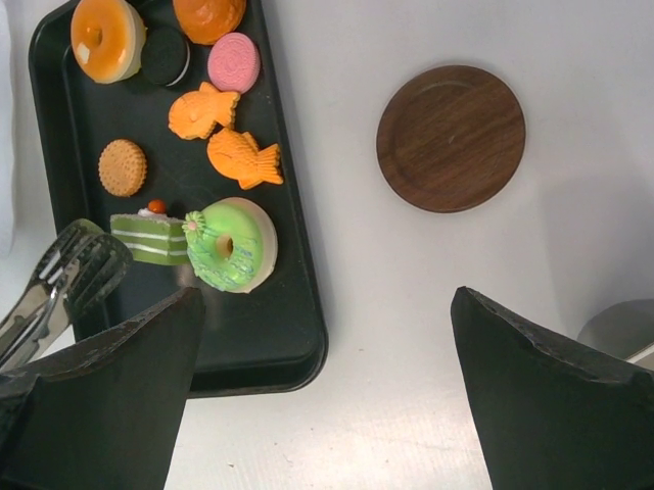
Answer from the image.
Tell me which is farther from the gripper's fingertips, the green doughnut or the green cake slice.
the green cake slice
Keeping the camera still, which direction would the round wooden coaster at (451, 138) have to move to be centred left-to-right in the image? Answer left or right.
left
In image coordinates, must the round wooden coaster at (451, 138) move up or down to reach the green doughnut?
down
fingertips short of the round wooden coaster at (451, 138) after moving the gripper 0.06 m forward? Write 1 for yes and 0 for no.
1
